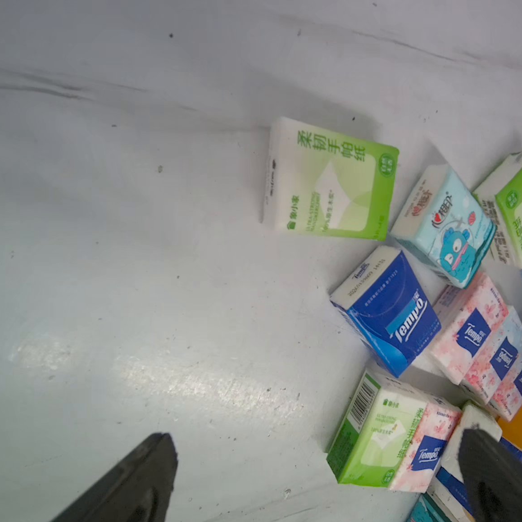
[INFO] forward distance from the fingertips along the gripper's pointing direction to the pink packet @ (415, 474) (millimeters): 89
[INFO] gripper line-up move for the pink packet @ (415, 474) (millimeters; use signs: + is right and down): 91, 164
